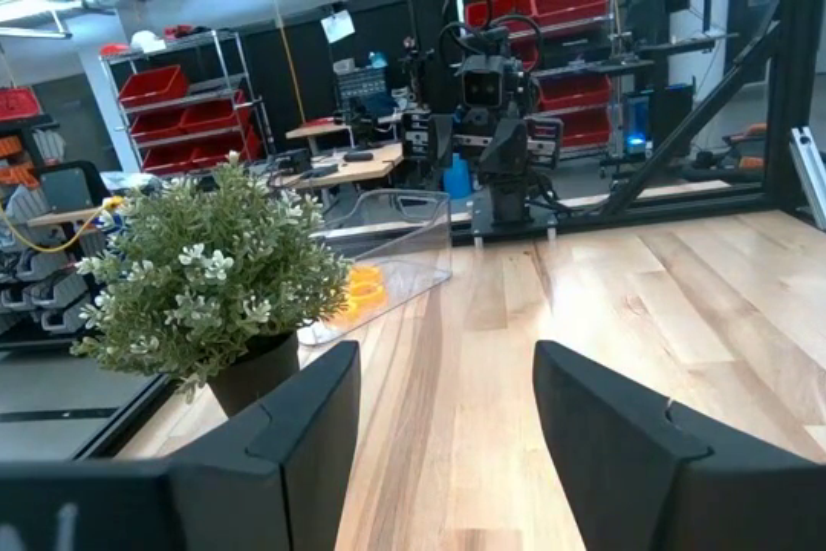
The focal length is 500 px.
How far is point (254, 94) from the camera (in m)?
4.405
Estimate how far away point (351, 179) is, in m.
2.030
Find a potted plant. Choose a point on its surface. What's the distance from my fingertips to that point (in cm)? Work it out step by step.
Where the fingertips would meet: at (450, 366), depth ≈ 11.0 cm
Potted plant: at (214, 270), depth ≈ 31.2 cm
Ahead = object depth - fingertip depth = 31.2 - 11.0 = 20.2 cm
Right of the fingertips ≈ -13.0 cm
Down from the fingertips ≈ -2.5 cm
Distance = sqrt(ahead^2 + right^2 + down^2) = sqrt(20.2^2 + (-13.0)^2 + (-2.5)^2) = 24.2 cm
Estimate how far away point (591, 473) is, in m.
0.080
